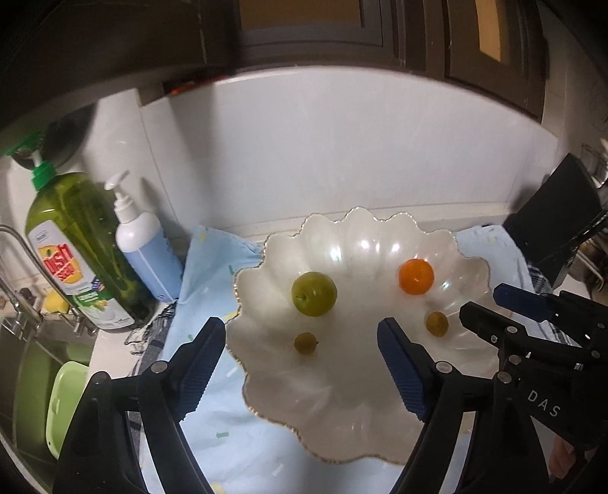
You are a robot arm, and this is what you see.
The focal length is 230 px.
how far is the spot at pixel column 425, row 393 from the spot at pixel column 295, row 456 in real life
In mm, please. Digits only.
164
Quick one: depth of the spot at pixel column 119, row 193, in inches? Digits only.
7.3
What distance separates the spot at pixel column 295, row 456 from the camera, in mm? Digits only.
151
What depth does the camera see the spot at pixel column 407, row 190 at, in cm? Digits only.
29.6
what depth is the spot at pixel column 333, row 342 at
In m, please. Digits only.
0.232
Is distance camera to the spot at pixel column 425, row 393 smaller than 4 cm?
No
